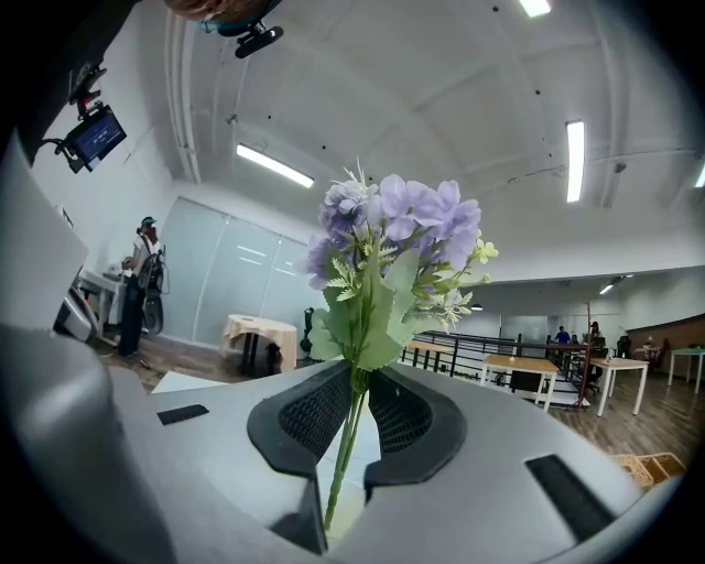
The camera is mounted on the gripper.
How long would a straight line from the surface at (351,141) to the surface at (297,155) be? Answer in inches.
40.8in
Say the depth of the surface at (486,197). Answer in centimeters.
269.8cm
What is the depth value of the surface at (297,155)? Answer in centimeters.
252.9cm
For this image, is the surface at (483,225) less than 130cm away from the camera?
no
